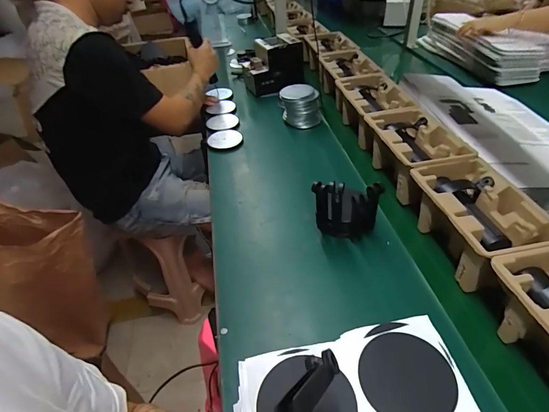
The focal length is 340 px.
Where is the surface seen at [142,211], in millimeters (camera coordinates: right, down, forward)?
(-382, 16, 992)

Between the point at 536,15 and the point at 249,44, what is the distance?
3.862 ft

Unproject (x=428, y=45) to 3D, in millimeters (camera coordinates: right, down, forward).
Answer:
(606, -628, 1347)

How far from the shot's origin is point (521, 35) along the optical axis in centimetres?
109.2

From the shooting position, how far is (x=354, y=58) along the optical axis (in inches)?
42.62

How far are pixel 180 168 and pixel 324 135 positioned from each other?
52.3 cm

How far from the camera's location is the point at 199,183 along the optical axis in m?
1.079

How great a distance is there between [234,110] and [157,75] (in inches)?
13.49

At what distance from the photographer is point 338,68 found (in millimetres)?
1025

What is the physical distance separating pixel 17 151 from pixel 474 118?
216.3 cm

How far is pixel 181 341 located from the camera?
1.356 meters

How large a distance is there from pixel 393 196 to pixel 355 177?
0.127 m

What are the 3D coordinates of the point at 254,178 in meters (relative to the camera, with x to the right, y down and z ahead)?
(-0.053, -0.072, 0.893)

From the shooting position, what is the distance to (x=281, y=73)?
1130mm

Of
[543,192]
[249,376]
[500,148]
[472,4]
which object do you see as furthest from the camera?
[472,4]

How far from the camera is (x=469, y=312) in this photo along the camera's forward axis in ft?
1.797

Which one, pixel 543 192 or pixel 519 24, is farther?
pixel 519 24

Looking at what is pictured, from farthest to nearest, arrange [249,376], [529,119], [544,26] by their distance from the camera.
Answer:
[544,26] > [529,119] > [249,376]

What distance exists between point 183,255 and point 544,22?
1.423 m

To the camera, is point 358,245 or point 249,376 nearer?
point 249,376

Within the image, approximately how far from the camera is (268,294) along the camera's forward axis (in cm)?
57.4

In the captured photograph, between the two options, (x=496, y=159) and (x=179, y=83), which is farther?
(x=179, y=83)

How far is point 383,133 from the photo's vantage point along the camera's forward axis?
73.2 cm
